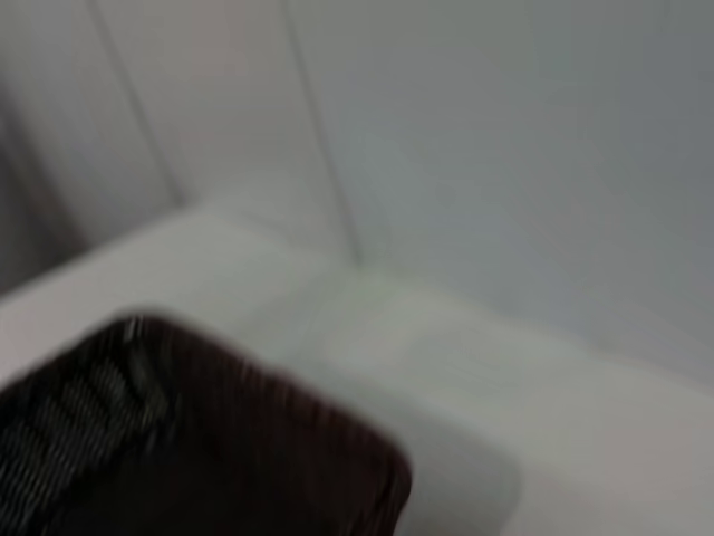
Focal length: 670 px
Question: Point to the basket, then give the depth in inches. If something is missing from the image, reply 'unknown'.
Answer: <169, 448>, 22in

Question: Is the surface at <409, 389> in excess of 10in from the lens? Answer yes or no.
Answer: Yes.

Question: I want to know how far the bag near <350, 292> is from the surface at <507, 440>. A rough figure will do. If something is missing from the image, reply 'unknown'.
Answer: unknown

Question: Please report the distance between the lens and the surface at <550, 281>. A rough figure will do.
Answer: 22in.

